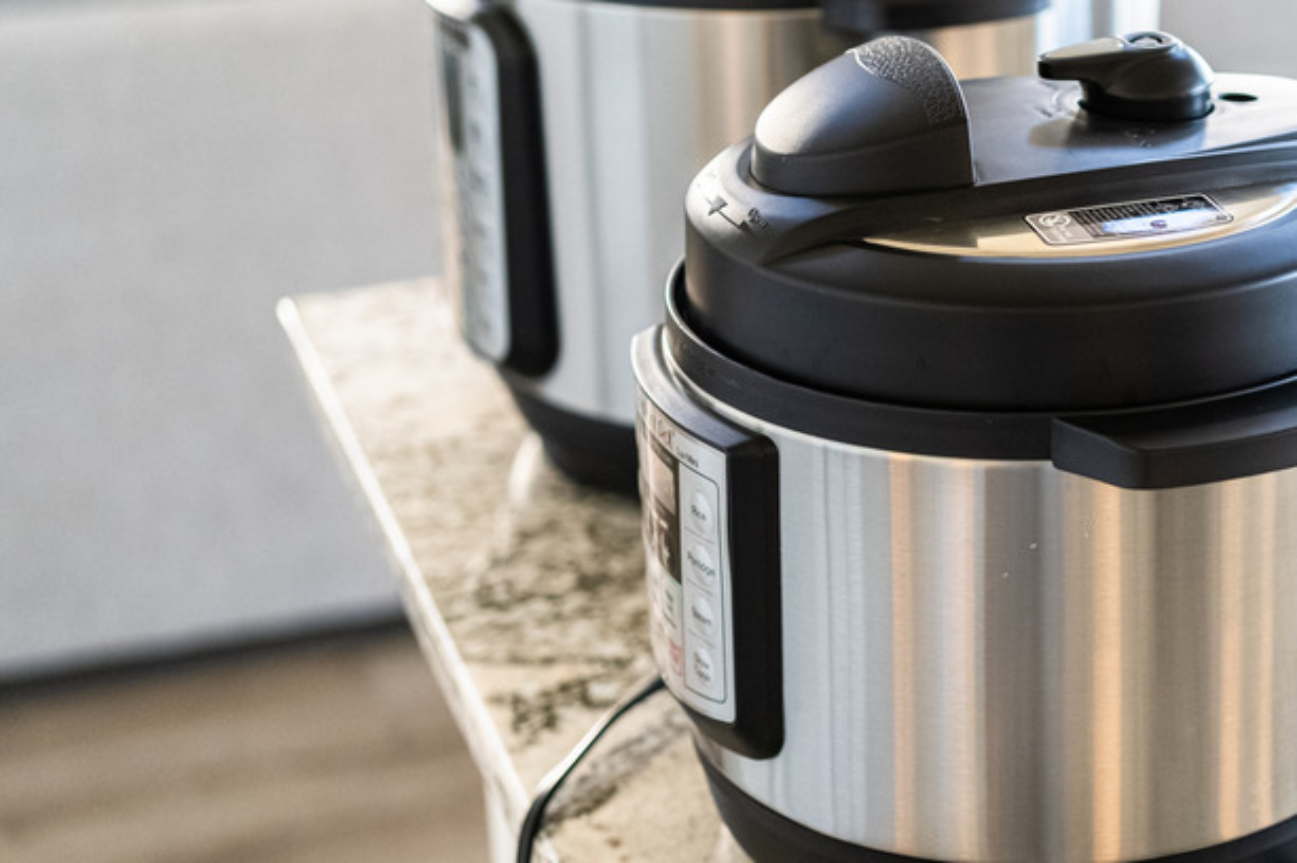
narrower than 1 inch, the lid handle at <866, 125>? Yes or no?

no

